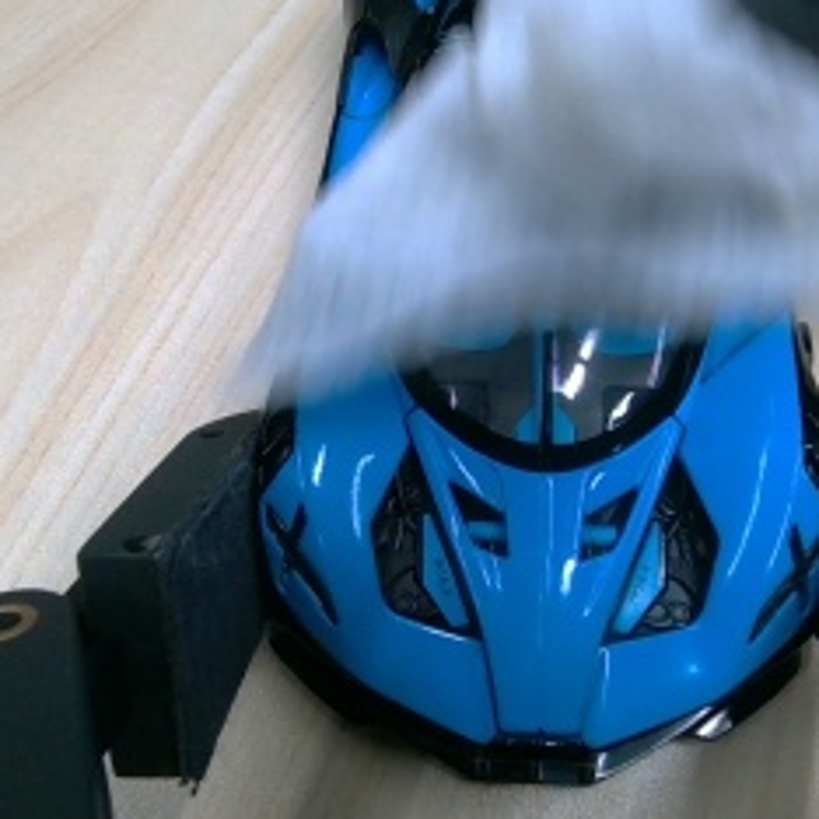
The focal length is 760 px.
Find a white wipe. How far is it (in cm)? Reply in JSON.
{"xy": [624, 169], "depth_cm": 7.6}
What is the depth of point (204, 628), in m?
0.07
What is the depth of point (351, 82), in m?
0.10
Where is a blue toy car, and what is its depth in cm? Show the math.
Position in the image: (547, 505)
Endpoints: (539, 326), (558, 781)
Apparent span = sqrt((558 - 539)^2 + (781 - 326)^2) = 455 px
Real span ≈ 4.3 cm
Depth = focal length * real span / apparent span = 760 * 4.3 / 455 = 7.2 cm
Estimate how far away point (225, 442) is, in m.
0.08
